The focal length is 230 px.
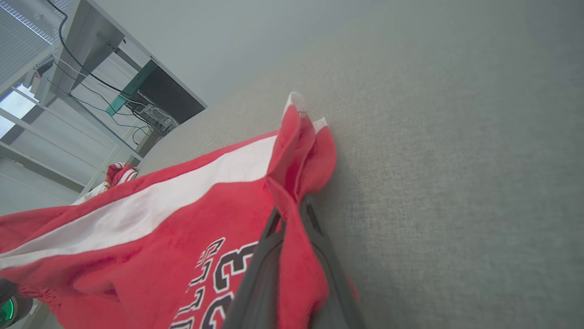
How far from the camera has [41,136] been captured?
180.2 centimetres

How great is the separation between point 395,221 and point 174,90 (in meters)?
1.888

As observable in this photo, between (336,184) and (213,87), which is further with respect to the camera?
(213,87)

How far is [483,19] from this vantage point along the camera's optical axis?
0.479 ft

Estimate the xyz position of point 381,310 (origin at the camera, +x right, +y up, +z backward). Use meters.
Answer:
(0.039, -0.055, -0.096)

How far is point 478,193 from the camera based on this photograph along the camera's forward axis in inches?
3.74

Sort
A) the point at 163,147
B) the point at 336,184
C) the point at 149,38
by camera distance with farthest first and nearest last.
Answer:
the point at 149,38 > the point at 163,147 > the point at 336,184

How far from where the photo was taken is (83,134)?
2054 mm

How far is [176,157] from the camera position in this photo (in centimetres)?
37.4

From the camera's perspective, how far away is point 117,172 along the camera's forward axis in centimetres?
50.7

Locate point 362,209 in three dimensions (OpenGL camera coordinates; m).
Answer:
(0.039, -0.014, -0.123)

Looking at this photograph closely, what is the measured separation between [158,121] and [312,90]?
1.619m

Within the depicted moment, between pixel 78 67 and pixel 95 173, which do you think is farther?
pixel 95 173

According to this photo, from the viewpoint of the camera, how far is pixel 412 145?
125 millimetres

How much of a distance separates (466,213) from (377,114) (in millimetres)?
86

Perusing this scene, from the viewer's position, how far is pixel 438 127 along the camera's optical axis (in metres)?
0.122

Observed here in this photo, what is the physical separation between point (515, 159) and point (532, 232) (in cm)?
3.3

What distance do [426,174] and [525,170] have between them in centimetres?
3.7

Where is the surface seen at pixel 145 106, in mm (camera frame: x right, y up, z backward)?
(-940, 500, -1440)

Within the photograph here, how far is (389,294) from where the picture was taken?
97 mm

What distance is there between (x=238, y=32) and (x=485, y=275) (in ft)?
2.549

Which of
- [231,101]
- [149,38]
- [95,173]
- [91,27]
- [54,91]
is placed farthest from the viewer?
[95,173]

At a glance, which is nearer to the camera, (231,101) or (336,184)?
(336,184)
